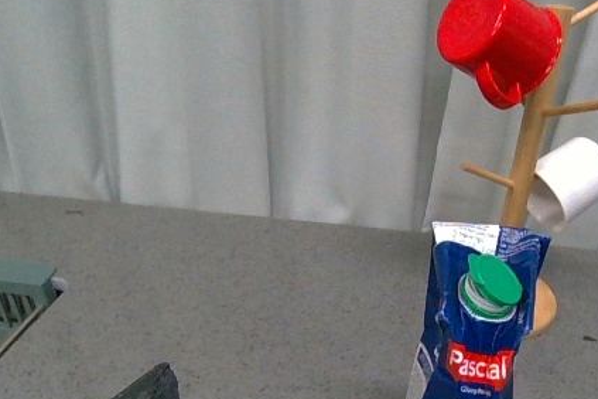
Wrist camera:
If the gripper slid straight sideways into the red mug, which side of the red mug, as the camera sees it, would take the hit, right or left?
Left
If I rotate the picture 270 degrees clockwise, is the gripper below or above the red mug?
Below
